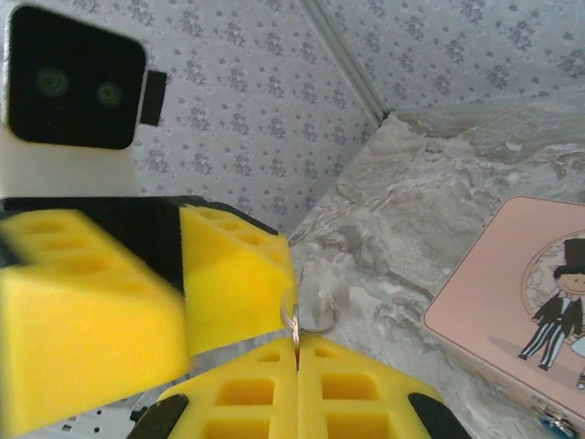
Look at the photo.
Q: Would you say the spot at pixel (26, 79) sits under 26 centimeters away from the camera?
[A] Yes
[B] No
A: A
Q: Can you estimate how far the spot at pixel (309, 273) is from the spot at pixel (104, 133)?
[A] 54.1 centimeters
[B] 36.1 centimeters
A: A
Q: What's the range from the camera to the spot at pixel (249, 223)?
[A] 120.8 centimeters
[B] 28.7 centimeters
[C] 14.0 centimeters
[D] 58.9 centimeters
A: C
